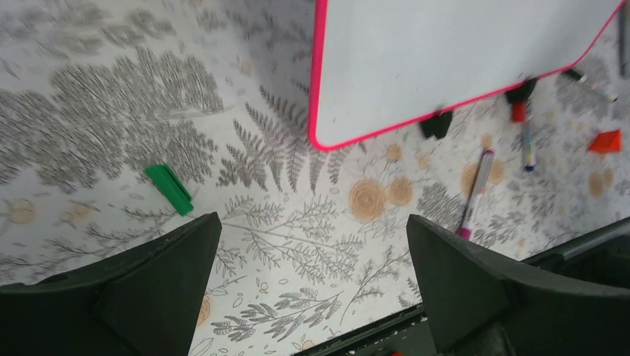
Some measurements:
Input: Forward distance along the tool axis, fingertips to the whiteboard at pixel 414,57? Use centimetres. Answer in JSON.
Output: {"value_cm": 14.9}
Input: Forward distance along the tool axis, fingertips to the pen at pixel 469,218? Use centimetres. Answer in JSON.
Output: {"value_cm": 11.2}
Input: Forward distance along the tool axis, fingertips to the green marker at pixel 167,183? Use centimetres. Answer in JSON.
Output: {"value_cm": 6.1}
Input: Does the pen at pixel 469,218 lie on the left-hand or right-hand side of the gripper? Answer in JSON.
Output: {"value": "right"}
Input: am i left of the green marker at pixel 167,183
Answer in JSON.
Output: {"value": false}
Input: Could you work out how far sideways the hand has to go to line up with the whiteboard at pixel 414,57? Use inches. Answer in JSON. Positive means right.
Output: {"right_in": 3.0}
